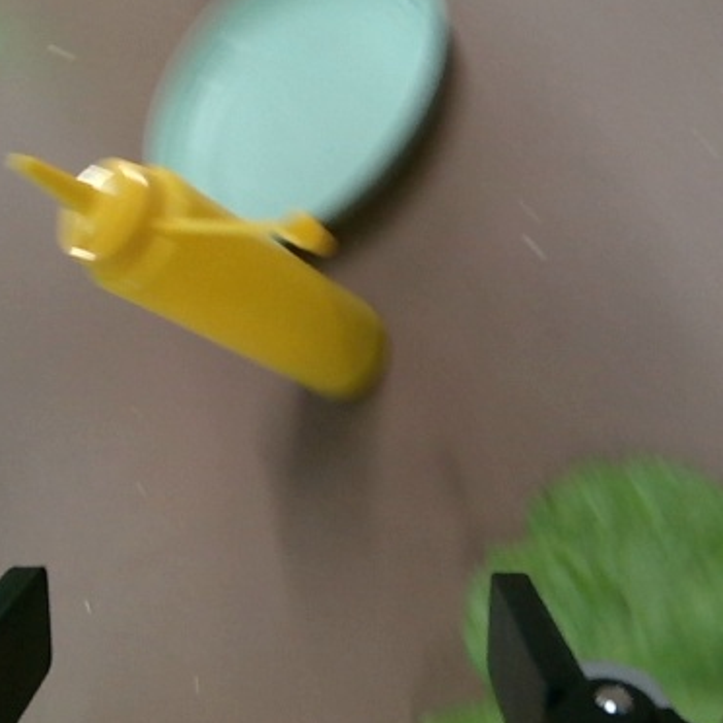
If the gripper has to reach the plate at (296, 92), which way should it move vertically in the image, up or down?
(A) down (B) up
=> (B)
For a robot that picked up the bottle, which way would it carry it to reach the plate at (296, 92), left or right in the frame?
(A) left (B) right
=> (B)
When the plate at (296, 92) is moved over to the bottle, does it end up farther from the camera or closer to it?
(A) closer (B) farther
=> (A)
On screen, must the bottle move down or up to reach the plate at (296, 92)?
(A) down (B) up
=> (B)
